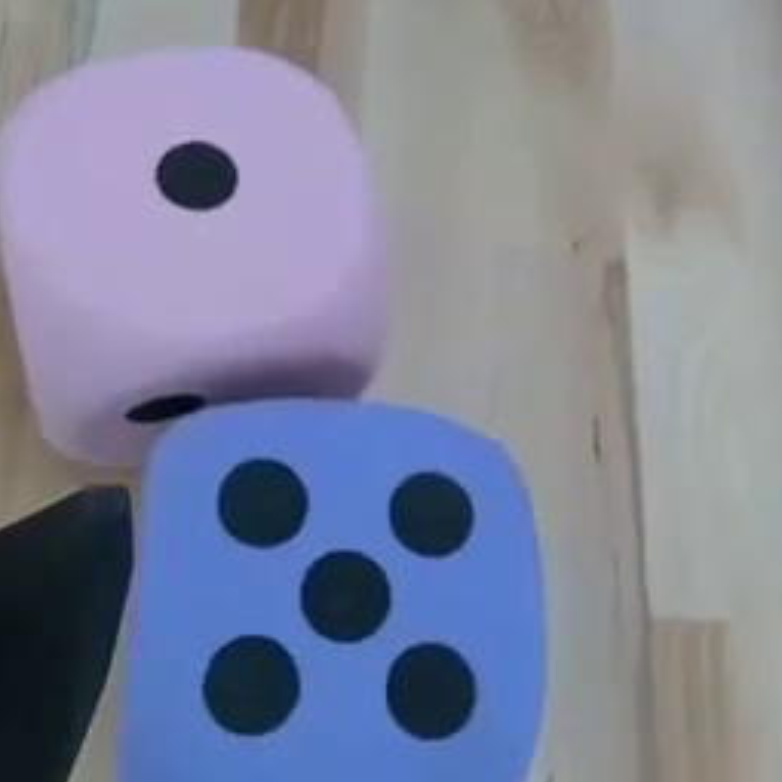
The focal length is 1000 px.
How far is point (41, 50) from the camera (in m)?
0.307
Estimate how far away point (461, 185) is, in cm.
32.0
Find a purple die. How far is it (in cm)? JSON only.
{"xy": [335, 639], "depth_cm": 18.1}
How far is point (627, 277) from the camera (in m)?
0.320
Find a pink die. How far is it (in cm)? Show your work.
Position in the image: (191, 243)
Edge pixels: (10, 286), (376, 209)
Span in the image = sqrt((376 - 10)**2 + (286 - 209)**2) = 374 px
True span ~ 7.7 cm
Distance = focal length * true span / span in the image = 1000 * 7.7 / 374 = 20.6 cm
